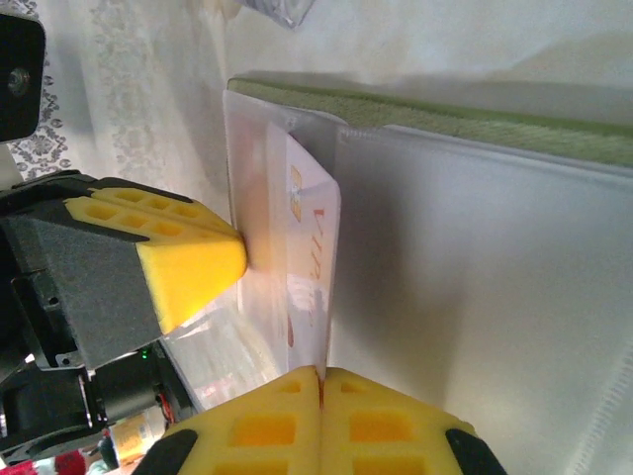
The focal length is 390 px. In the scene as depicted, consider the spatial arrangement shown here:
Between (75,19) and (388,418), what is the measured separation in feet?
1.939

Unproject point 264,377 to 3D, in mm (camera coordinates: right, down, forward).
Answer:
(-25, 65, 185)

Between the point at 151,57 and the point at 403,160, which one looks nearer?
the point at 403,160

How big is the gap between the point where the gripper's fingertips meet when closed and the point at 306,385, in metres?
0.015

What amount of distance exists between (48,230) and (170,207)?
4.5cm

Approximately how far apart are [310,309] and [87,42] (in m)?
0.483

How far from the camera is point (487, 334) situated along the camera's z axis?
0.078 meters

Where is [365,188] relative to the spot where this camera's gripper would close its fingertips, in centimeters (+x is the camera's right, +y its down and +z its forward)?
(1.2, -4.9, 0.6)

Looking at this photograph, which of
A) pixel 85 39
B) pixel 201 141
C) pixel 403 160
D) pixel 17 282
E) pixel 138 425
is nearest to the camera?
pixel 403 160

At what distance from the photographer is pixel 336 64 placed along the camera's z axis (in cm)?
9.8

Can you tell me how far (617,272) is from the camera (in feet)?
0.185

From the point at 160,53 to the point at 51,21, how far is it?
47.7 cm

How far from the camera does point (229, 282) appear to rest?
14.8 cm

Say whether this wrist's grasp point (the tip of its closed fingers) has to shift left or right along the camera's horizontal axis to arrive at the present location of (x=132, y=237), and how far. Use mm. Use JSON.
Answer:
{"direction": "left", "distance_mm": 61}

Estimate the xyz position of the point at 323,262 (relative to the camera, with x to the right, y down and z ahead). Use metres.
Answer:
(0.002, 0.005, 0.088)

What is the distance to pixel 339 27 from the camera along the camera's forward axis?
0.311 ft

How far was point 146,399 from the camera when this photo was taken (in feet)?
1.333

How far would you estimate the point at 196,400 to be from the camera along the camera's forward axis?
1.092 ft

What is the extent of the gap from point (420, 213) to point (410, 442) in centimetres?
4.6

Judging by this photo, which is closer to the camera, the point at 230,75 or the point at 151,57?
the point at 230,75

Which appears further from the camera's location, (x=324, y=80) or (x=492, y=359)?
(x=324, y=80)

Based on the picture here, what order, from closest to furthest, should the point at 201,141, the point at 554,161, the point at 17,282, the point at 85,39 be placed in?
the point at 554,161 → the point at 17,282 → the point at 201,141 → the point at 85,39

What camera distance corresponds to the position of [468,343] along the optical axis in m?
0.082

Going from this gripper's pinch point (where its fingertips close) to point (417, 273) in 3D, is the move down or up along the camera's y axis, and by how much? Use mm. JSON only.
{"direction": "up", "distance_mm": 28}

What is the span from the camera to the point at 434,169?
0.263 ft

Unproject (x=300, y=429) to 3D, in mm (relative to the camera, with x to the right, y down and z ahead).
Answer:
(-3, 31, 65)

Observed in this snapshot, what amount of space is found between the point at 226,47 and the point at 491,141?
0.117 metres
